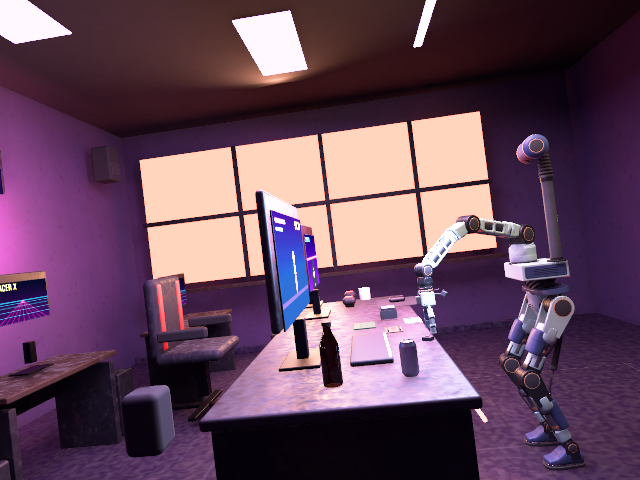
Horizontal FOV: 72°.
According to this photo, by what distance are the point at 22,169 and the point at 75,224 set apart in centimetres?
84.1

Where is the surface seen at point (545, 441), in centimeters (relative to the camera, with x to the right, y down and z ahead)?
(122.2, 109.2, 238.2)

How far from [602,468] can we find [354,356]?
4.615 feet

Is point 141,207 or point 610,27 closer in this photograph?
point 610,27

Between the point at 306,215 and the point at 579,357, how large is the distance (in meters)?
3.215

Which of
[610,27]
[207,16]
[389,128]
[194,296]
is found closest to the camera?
[207,16]

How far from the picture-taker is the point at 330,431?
130.5cm

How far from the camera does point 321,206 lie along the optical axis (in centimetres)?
545.0

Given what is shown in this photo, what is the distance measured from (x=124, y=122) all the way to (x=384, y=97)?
323.5 centimetres

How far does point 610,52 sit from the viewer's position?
4492 millimetres

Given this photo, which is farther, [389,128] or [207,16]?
[389,128]

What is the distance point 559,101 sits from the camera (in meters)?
5.460

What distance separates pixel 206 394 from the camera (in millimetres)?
3496

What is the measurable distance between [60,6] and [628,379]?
4700 millimetres

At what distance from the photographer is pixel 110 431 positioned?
3.116 m

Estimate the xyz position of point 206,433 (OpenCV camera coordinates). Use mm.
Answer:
(-804, 1371, 3113)

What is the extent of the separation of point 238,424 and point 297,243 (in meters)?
0.930

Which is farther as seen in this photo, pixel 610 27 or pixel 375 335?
pixel 610 27

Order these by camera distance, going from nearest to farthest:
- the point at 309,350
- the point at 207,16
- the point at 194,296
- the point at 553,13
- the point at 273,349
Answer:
the point at 309,350 → the point at 273,349 → the point at 207,16 → the point at 553,13 → the point at 194,296

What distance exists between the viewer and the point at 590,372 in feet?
11.148

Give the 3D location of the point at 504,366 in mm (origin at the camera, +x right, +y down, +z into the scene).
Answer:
(1011, 693, 2407)

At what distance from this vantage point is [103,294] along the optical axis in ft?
16.828

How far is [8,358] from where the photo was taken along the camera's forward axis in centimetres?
368.5
